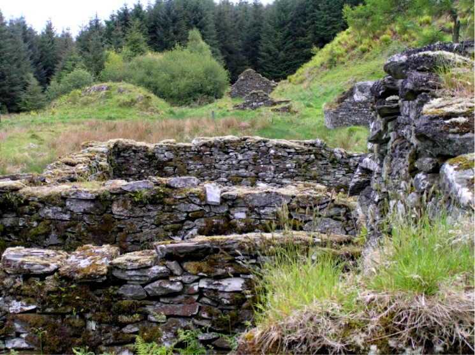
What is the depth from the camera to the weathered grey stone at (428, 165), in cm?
359.0
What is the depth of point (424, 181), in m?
3.525
